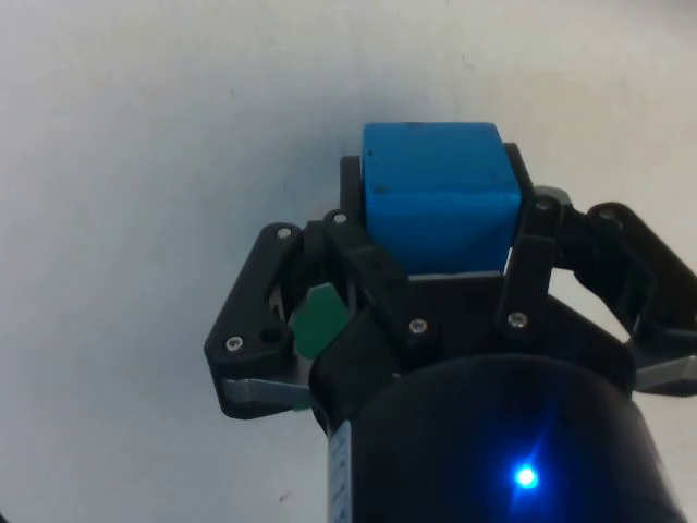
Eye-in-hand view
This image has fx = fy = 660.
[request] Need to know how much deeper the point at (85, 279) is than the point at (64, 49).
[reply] It's 86mm deeper.
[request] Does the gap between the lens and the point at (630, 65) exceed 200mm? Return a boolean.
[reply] True
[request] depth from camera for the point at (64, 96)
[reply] It's about 315mm away.
